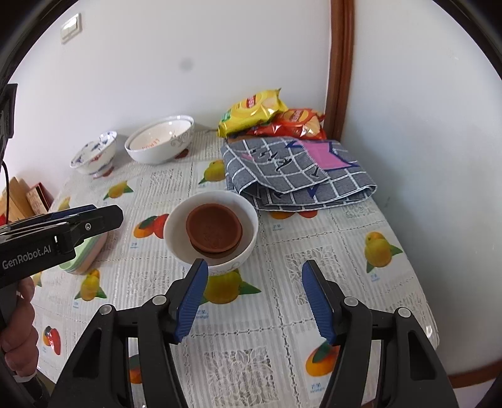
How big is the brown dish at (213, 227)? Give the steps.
Real span ≈ 7.0 cm
Edge pixels: (189, 239), (239, 221)
Span in pixels = √((239 - 189)² + (239 - 221)²) = 53 px
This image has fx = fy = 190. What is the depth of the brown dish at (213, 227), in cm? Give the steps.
Depth = focal length · real span / span in pixels = 190 · 7.0 / 53 = 25.1 cm
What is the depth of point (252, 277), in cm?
25.0
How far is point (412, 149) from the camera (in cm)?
30.4
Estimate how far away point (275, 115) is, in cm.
41.0
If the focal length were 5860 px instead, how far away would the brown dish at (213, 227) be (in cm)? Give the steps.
Depth = focal length · real span / span in pixels = 5860 · 7.0 / 53 = 774.0 cm
